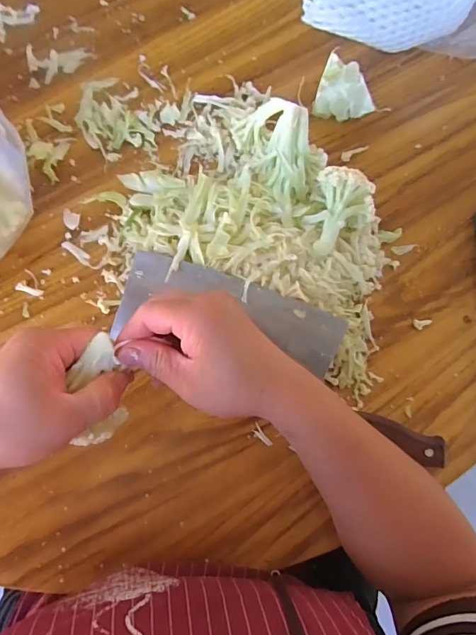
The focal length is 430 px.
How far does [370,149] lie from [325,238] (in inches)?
5.28

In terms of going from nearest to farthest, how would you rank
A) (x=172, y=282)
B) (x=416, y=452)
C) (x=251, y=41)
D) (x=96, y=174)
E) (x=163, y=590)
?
(x=163, y=590) < (x=416, y=452) < (x=172, y=282) < (x=96, y=174) < (x=251, y=41)

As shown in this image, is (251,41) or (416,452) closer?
(416,452)

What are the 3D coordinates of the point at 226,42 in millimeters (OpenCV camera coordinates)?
(-11, -272, 477)

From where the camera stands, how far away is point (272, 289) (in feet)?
1.23

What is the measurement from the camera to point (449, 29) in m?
0.45

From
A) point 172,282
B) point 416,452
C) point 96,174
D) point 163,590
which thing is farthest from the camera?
point 96,174

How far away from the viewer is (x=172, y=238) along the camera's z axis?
39.6 centimetres

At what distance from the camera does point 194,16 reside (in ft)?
1.59

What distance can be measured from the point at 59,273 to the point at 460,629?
414 mm

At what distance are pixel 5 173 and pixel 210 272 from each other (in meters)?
0.17

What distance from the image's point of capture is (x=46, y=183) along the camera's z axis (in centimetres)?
42.9

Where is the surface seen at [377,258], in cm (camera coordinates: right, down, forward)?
(13.0, -5.2, 40.5)

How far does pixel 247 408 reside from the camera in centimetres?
26.1

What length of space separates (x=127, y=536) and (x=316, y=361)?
22.0 cm

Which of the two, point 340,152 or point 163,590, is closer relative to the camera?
point 163,590

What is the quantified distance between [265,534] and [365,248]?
26.9 cm

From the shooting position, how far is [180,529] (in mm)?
342

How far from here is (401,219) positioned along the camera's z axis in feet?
1.40

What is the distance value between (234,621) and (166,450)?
0.16m

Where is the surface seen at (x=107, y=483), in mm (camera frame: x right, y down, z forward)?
(-112, 144, 354)

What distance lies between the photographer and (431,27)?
1.423 feet
